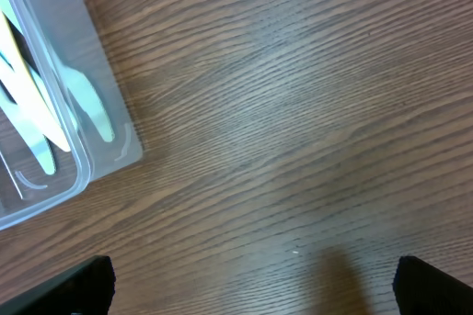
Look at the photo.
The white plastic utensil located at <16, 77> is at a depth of 29.1 cm.
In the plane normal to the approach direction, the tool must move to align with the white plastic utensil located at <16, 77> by 23.2 cm to the left and 2.8 cm up.
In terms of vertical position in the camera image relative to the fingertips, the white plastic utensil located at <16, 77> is further up.
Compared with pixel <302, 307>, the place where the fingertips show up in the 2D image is higher.
